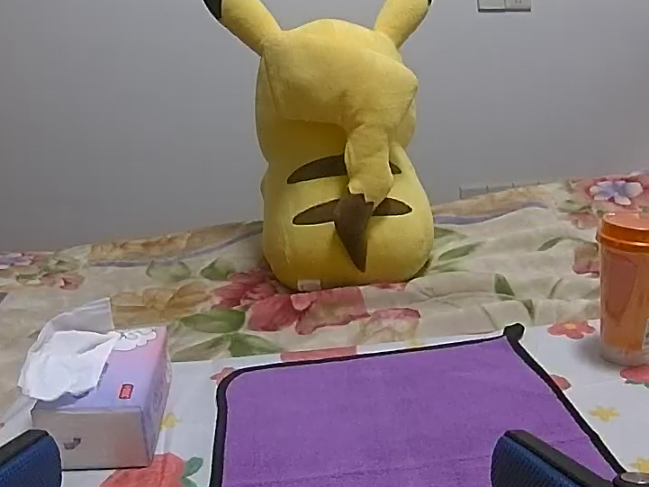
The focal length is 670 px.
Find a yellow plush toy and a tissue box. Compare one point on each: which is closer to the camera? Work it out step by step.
Yellow plush toy: at (347, 208), depth ≈ 82.4 cm
Tissue box: at (106, 428), depth ≈ 49.1 cm
Compare the depths: 49.1 < 82.4
Closer: tissue box
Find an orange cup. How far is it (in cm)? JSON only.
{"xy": [636, 245], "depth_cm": 53.4}
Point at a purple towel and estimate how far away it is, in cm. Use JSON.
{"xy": [376, 447], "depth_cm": 49.9}
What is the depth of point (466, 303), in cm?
79.5
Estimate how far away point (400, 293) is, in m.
0.84
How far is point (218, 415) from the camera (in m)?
0.57
